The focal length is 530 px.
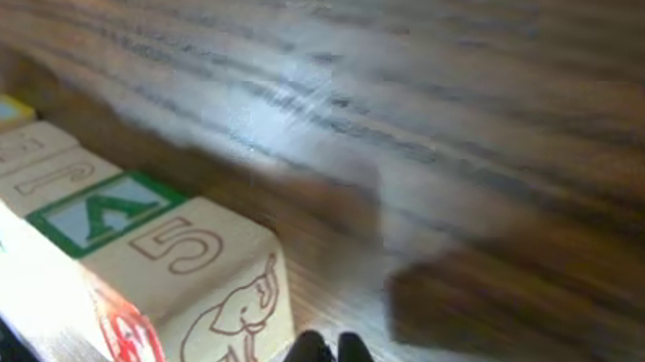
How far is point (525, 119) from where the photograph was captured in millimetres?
61

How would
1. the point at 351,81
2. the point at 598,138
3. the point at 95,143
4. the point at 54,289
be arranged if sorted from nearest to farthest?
the point at 598,138 < the point at 351,81 < the point at 54,289 < the point at 95,143

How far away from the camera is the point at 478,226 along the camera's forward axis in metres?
0.072

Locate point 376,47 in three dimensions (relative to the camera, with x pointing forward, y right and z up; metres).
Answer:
(0.071, 0.007, 0.018)

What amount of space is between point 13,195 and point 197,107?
6.4 cm

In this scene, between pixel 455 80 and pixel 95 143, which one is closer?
pixel 455 80

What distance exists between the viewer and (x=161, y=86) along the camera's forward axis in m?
0.116

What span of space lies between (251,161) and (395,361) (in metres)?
0.047

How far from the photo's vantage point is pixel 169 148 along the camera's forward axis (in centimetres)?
12.6

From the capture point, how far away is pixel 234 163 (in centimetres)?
10.8

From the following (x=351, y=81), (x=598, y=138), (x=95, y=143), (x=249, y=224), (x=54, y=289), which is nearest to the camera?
(x=598, y=138)

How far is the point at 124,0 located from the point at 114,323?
0.222ft

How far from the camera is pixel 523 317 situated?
73 mm

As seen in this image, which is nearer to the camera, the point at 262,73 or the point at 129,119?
the point at 262,73

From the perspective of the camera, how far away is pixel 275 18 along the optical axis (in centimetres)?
8.2

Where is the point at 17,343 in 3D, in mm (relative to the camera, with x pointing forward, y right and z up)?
(512, -294, -156)

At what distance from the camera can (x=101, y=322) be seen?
0.114 m

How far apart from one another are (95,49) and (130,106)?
0.69 inches

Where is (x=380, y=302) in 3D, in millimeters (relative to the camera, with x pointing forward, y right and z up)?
(94, 10, -22)

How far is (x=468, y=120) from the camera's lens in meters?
0.066

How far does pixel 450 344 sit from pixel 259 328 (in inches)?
1.66

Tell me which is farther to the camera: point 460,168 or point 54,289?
point 54,289

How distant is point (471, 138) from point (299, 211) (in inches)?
1.65
